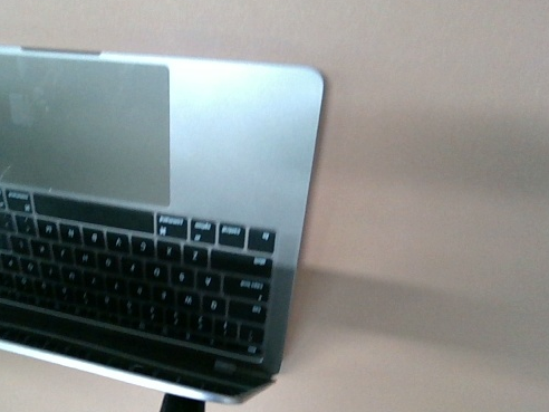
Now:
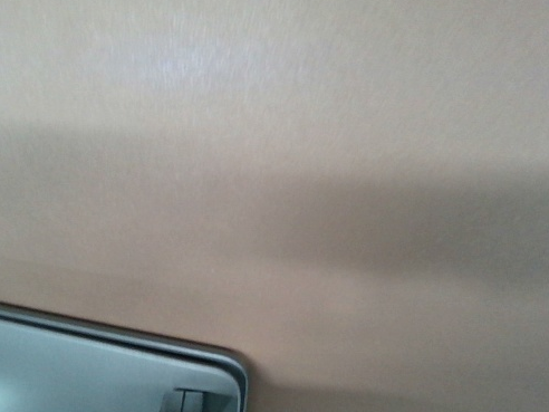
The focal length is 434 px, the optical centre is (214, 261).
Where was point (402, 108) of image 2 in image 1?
out of view
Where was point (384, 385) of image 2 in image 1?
[424, 82]
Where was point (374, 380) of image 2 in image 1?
[417, 78]
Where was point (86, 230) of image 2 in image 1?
out of view
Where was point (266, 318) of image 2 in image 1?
[338, 36]
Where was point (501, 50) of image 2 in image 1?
out of view
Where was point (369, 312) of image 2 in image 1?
[418, 18]
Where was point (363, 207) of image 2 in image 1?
out of view
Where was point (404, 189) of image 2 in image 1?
out of view
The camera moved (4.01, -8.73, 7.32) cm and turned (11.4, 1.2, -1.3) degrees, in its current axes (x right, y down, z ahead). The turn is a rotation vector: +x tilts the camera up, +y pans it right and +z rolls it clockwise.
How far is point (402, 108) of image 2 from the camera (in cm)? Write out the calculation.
Match in image 1: out of view, so can't triangulate
Estimated depth ≈ 12.8 cm
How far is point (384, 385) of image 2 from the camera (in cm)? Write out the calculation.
Match in image 1: (424, 82)
Lens distortion: small
Corrected for the turn = (424, 82) rotated by (-11.4, -1.2, 1.3) degrees = (404, 182)
Parallax in y = 182 − 385 = -203 px
Pixels from centre = 182 − 261 = -79 px
Depth = (focal length × move down − pixels from centre × move ahead) ÷ parallax = (434 × (-8.73) − (-79) × 7.32) ÷ (-203) = (-3788.82 − (-578.28)) ÷ (-203) = -3210.54 ÷ (-203) = 15.8 cm
